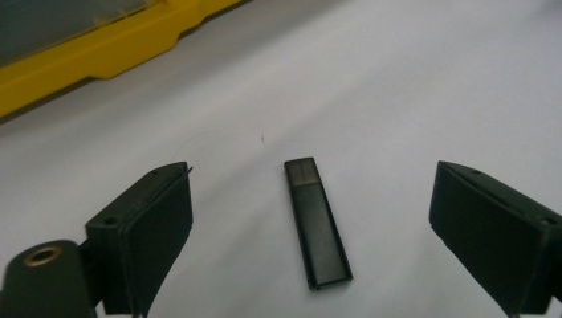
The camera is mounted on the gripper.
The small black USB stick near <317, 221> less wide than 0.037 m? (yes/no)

Yes.

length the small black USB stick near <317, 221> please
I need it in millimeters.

59 mm.

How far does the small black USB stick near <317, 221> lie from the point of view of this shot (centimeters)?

12.8 cm.

